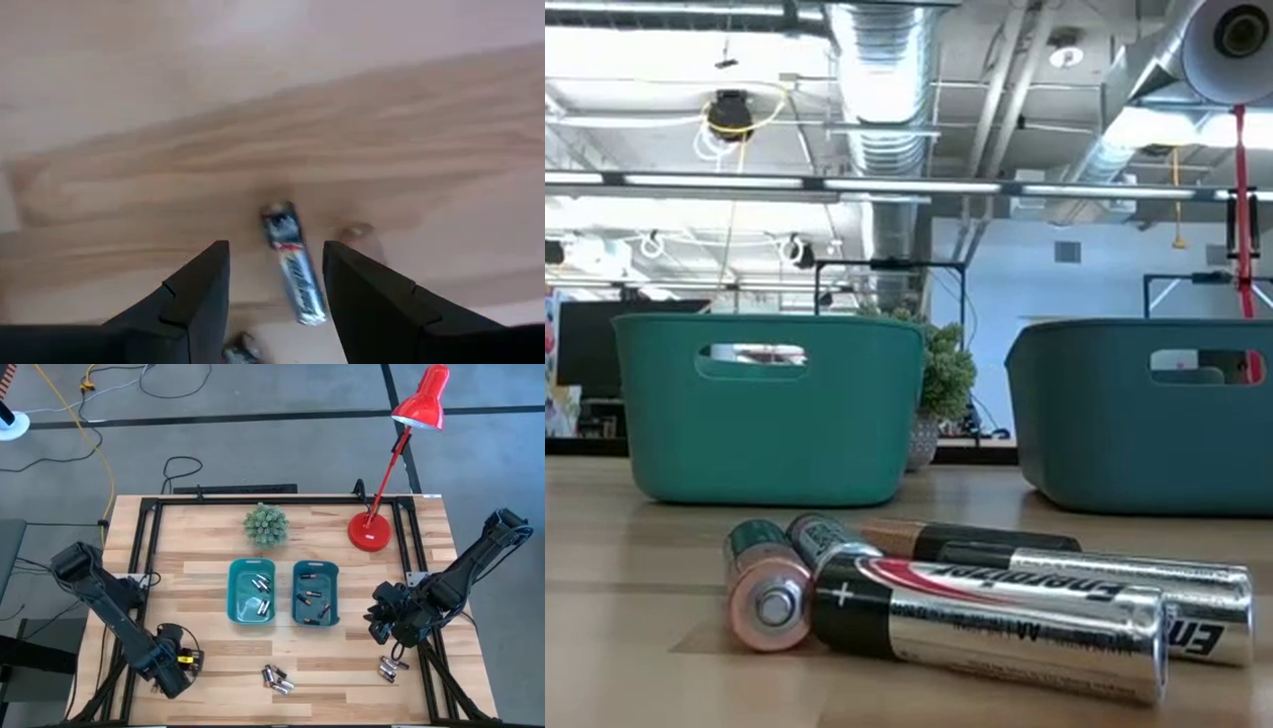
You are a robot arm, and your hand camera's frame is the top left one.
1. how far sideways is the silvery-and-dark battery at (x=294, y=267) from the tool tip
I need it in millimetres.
right by 10mm
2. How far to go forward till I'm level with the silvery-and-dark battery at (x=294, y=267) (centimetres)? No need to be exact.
2cm
